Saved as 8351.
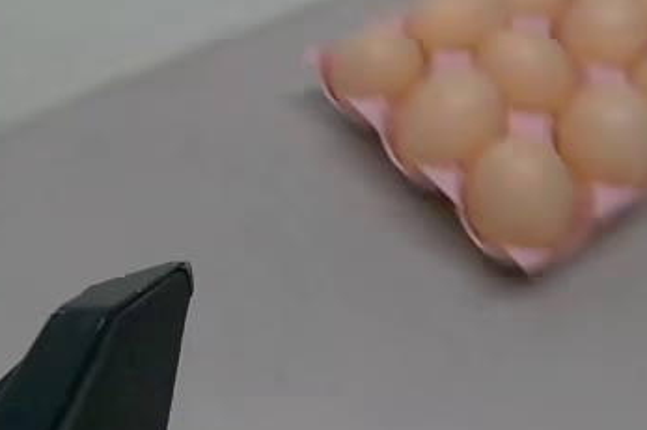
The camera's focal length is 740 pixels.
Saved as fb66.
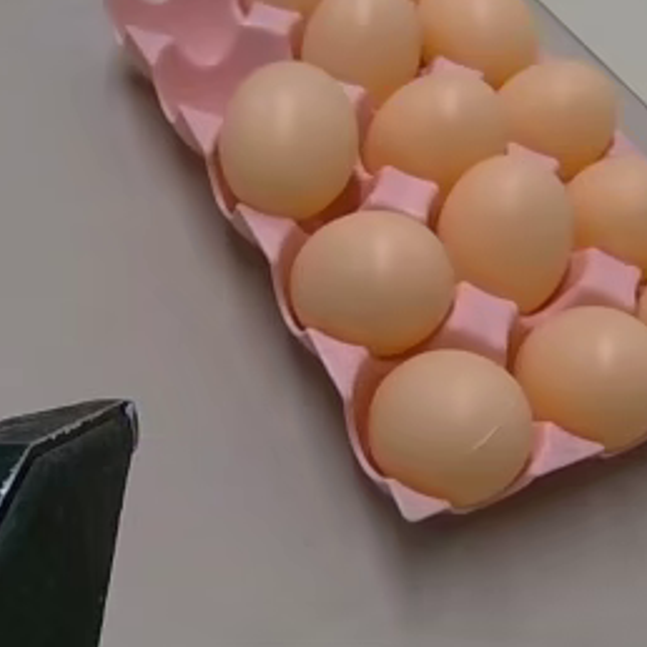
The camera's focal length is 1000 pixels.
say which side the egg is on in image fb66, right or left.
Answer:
right
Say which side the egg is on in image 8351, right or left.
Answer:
right
